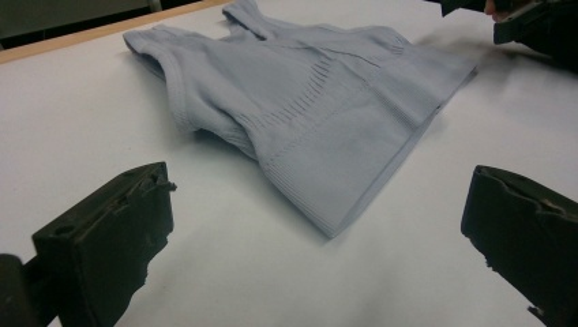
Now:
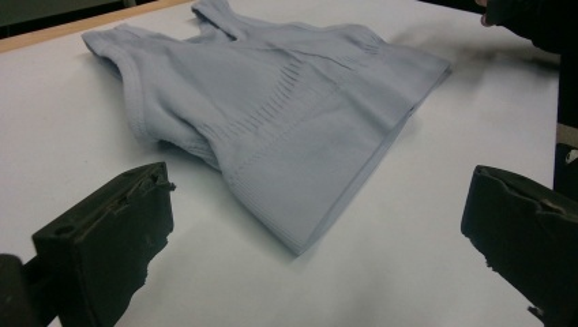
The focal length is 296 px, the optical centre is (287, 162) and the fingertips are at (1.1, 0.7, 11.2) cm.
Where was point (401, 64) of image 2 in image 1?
[427, 64]
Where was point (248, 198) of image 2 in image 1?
[284, 183]
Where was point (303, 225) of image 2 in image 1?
[335, 210]
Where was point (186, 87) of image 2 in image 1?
[223, 81]
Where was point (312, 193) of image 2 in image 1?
[343, 182]
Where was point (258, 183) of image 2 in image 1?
[293, 170]
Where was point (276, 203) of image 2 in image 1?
[309, 189]
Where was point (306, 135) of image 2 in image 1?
[336, 128]
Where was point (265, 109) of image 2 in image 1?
[297, 103]
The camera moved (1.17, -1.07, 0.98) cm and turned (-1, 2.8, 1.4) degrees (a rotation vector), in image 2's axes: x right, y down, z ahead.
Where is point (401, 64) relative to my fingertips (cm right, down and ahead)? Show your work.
Match in image 1: (427, 64)
Lens distortion: small
Corrected for the turn = (427, 64) rotated by (1, -2.8, -1.4) degrees = (408, 57)
Parallax in x = 408 - 401 = 7 px, too small to triangulate
Depth by eye: about 31.4 cm
Right of the camera = (x - centre x) * depth / focal length = (401 - 287) * 31.4 / 296 = 12.1 cm
Down from the camera = (y - centre y) * depth / focal length = (64 - 162) * 31.4 / 296 = -10.4 cm
From the fingertips = (right, down, depth) - fingertips = (12.1, -10.4, 31.4) - (1.1, 0.7, 11.2) = (11.0, -11.1, 20.2) cm
Between the fingers? no
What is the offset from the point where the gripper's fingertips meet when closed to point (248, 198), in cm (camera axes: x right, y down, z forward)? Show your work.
Match in image 1: (284, 183)
Lens distortion: small
Corrected for the turn = (284, 183) rotated by (1, -2.8, -1.4) degrees = (270, 178)
Parallax in x = 270 - 248 = 22 px
Pixels from centre = 270 - 287 = -17 px
Depth = (focal length * move right - pixels from centre * move ahead) / parallax = (296 * 1.17 - (-17) * 0.98) / 22 = (346.32 - (-16.66)) / 22 = 362.98 / 22 = 16.5 cm
Right of the camera = (x - centre x) * depth / focal length = (248 - 287) * 16.5 / 296 = -2.2 cm
Down from the camera = (y - centre y) * depth / focal length = (198 - 162) * 16.5 / 296 = 2.0 cm
From the fingertips = (right, down, depth) - fingertips = (-2.2, 2.0, 16.5) - (1.1, 0.7, 11.2) = (-3.3, 1.3, 5.3) cm
Between the fingers? no
